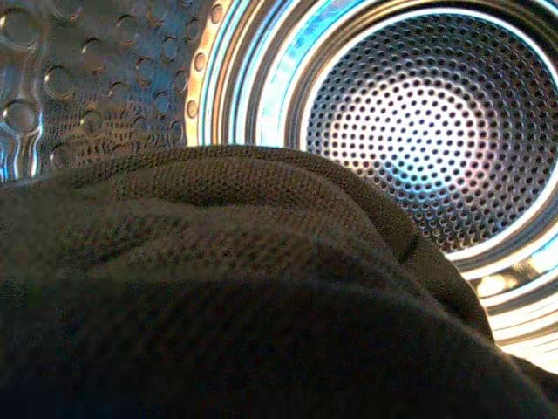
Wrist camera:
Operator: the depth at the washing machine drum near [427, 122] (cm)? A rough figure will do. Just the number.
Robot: 46
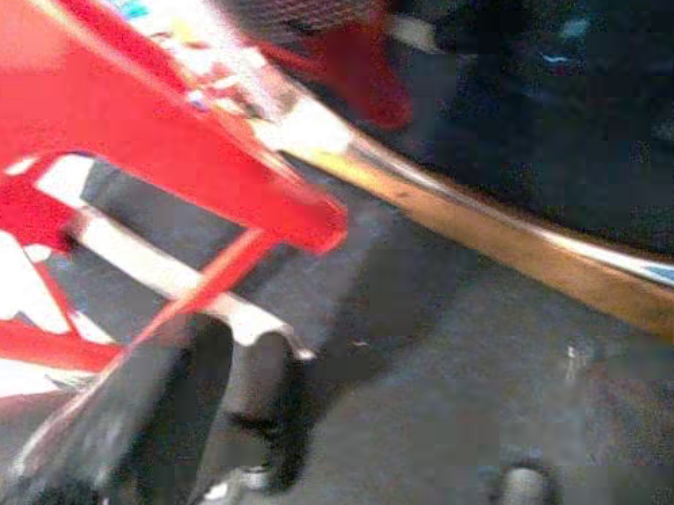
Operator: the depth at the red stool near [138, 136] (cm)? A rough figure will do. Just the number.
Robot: 38
